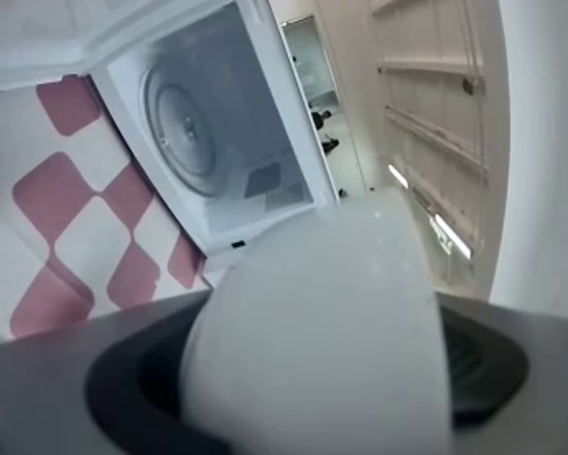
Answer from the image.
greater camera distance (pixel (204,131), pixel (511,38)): pixel (511,38)
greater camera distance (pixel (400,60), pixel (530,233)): pixel (400,60)
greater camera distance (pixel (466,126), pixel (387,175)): pixel (387,175)
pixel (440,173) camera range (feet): 13
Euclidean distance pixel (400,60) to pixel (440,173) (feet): 8
